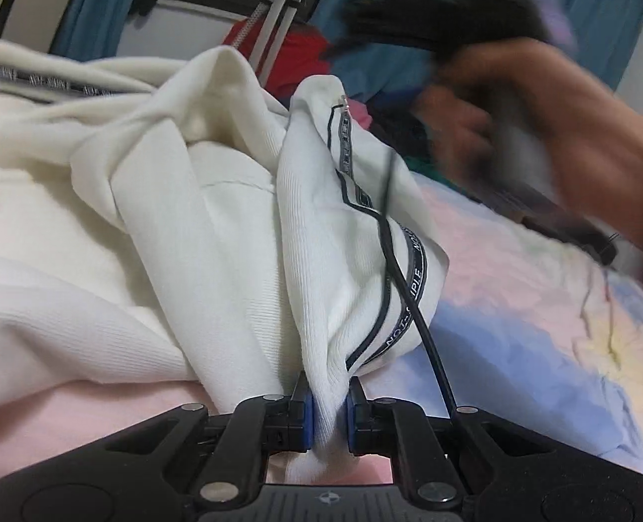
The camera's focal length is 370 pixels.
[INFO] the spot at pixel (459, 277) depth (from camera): 15.1 in
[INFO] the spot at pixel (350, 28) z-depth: 8.7 in
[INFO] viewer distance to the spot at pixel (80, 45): 46.1 in
